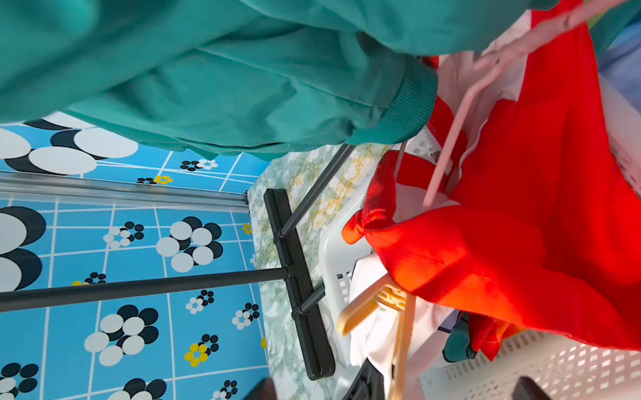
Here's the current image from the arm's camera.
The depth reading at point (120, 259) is 82.0cm.
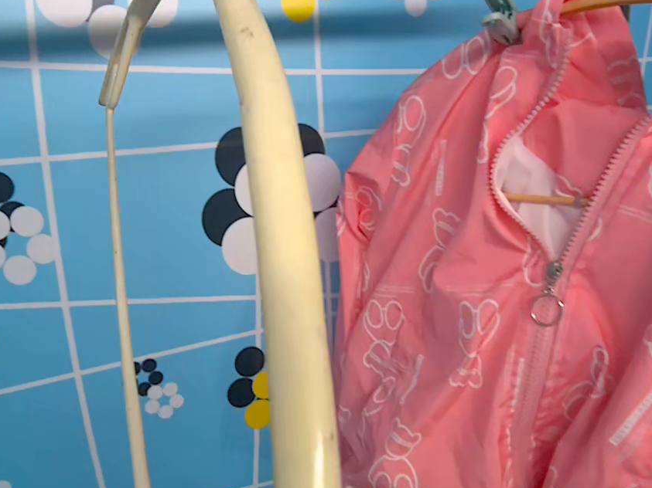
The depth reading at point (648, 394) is 31.9cm.
